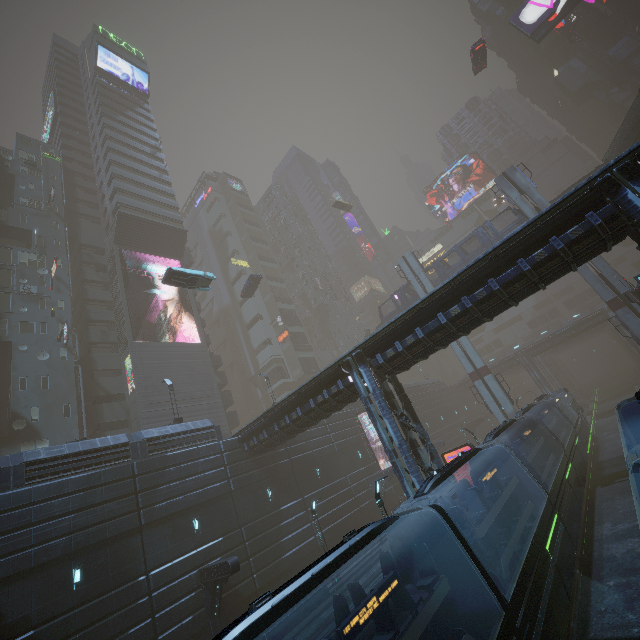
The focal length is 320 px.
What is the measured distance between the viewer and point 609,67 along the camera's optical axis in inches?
2222

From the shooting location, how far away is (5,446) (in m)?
25.6

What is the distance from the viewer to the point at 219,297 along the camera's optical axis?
250 ft

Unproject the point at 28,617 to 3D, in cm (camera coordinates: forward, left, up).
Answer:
(1408, 1282, -1309)

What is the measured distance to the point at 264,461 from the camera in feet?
84.7

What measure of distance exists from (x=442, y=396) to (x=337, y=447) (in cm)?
3095

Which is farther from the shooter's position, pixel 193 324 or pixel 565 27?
pixel 565 27

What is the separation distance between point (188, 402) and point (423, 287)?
31.5m

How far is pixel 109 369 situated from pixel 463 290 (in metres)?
37.3

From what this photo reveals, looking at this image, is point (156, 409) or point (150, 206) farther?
point (150, 206)

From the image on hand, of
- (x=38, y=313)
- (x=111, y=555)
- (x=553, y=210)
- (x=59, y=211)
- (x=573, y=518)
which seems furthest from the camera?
(x=59, y=211)

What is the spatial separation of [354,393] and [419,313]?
653cm

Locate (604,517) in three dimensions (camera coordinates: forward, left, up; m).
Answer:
(17.86, -15.88, -11.02)

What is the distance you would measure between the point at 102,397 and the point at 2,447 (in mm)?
8996

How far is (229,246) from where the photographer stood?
7500cm

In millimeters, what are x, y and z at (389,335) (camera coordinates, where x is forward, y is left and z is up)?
(17031, -3699, -825)

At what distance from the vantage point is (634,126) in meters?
29.9

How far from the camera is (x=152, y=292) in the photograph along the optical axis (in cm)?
5816

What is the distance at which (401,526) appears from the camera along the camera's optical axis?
9.73 meters

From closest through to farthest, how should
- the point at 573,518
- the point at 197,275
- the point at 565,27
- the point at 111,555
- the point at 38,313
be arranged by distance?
the point at 573,518 < the point at 111,555 < the point at 197,275 < the point at 38,313 < the point at 565,27

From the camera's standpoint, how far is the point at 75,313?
133 ft

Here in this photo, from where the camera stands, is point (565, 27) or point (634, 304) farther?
point (565, 27)

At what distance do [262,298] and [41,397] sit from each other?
147 feet
